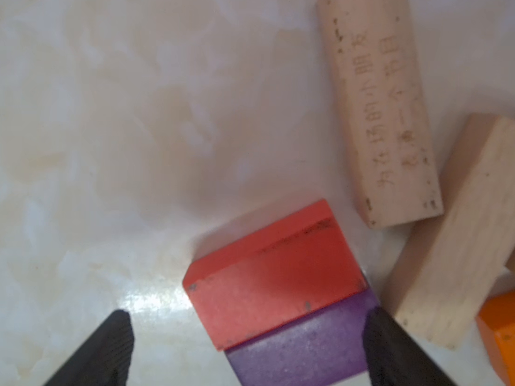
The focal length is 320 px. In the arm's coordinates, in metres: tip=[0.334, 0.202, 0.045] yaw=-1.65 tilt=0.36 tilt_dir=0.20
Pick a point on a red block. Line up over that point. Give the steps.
Red block: at (268, 270)
Going straight down, the gripper lands at: (250, 289)
Offset right in the image ≈ 0.006 m
Offset up in the image ≈ 0.008 m
Image right, in the arm's axes = (cos(yaw), sin(yaw)) = (cos(-1.65), sin(-1.65)) = (-0.079, -0.997)
Image up, in the arm's axes = (-sin(yaw), cos(yaw)) = (0.997, -0.079)
Move = offset right × image right + offset up × image up = 0.006 × (-0.079, -0.997) + 0.008 × (0.997, -0.079) = (0.008, -0.007) m
New position = tip + move = (0.334, 0.202) + (0.008, -0.007) = (0.342, 0.195) m
Distance to move = √(0.008² + (-0.007)²) = 0.011 m
Lined up before the move (within 0.02 m)? 0.011 < 0.02, so yes
